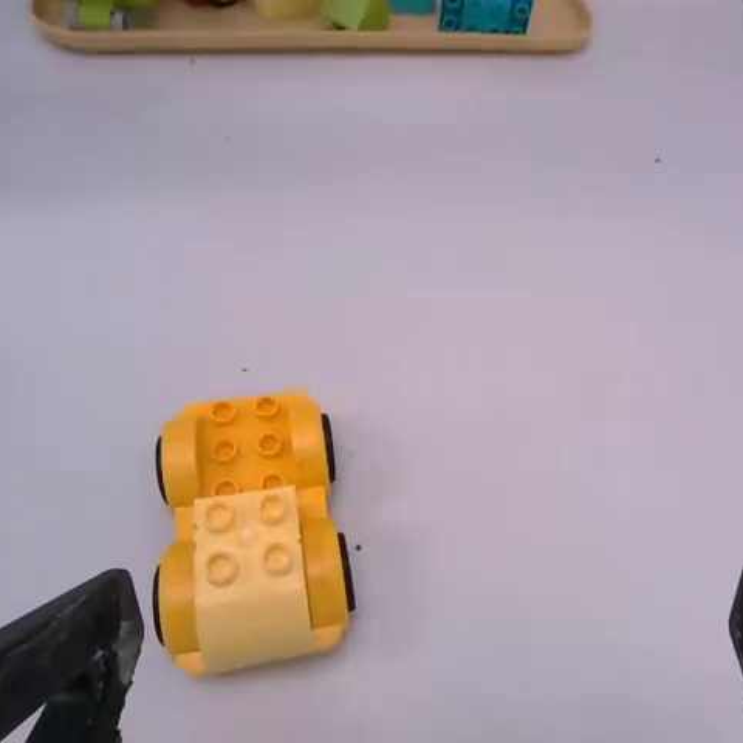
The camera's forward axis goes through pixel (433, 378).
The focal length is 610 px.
[request] Could you work out the 3D offset from the gripper's fingertips to the black wheel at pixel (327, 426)? Three numbers please, in centimeters, along the camera axes: x right, y down, z forward.
[reply] (-4.0, -1.7, 13.2)
